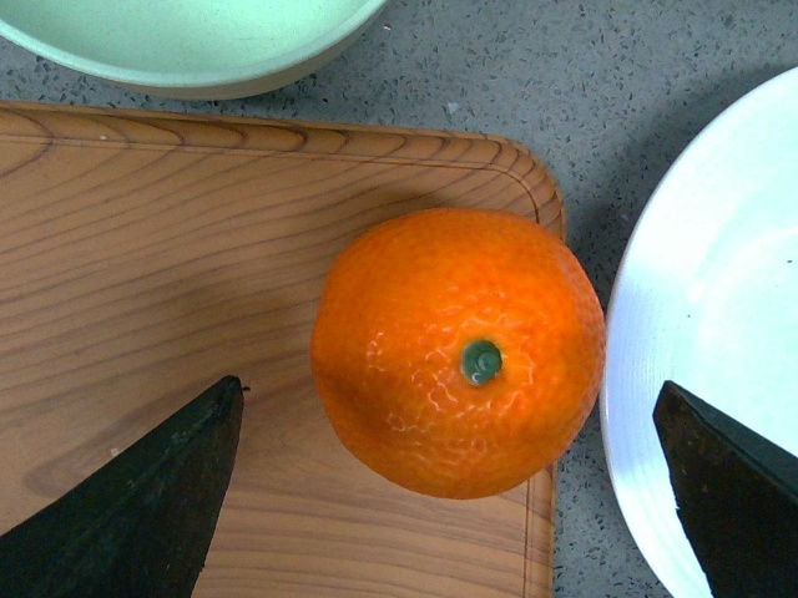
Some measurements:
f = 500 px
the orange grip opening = 6.9 cm
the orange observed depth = 10.1 cm
